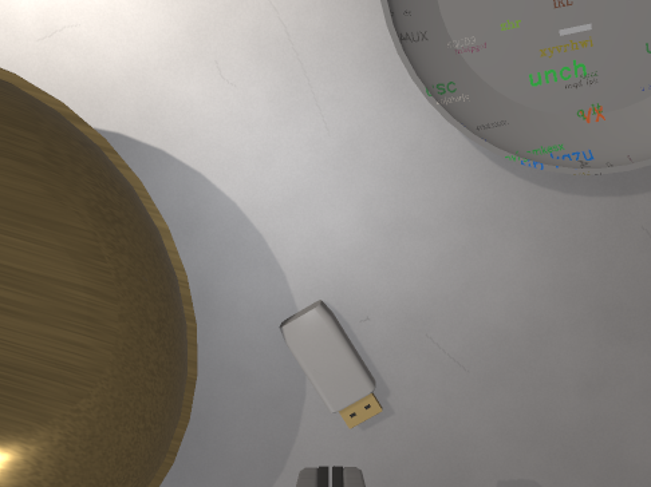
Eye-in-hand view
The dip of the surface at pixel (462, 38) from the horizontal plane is 0 degrees.
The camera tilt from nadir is 11 degrees.
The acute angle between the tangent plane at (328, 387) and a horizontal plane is 1 degree.
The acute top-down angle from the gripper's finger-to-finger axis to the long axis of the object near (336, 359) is 59 degrees.
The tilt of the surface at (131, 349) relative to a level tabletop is 31 degrees.
